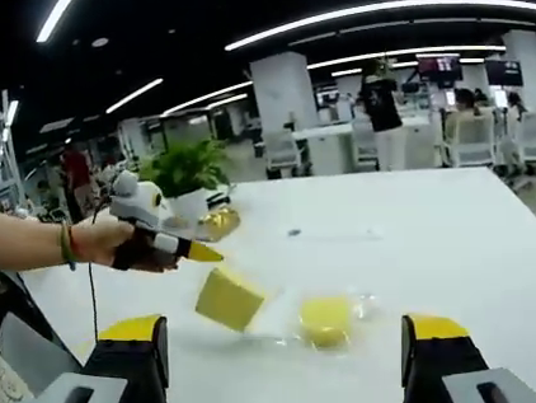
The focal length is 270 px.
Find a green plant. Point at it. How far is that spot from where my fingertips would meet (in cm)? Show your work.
Where the fingertips would meet: at (306, 311), depth ≈ 12.8 cm
Green plant: at (189, 167), depth ≈ 89.6 cm
Forward = object depth - fingertip depth = 89.6 - 12.8 = 76.8 cm
Right of the fingertips ≈ -34.0 cm
Down from the fingertips ≈ -17.5 cm
Straight-line distance = √(forward² + right² + down²) = √(76.8² + (-34.0)² + (-17.5)²) = 85.8 cm
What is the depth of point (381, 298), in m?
0.420
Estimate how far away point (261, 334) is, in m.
0.398
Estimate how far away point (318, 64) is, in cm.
544.2
